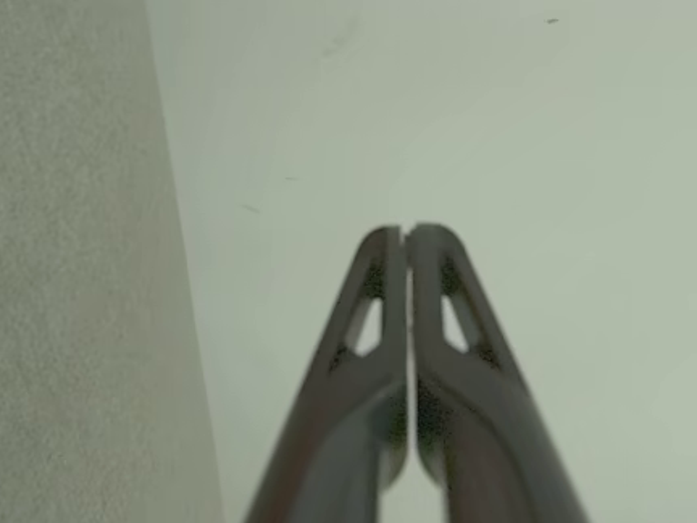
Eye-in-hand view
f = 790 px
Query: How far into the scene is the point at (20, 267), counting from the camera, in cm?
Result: 24.0 cm
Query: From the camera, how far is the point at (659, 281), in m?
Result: 0.696 m
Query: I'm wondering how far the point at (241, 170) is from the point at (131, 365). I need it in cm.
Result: 33.3 cm
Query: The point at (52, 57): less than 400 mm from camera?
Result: yes
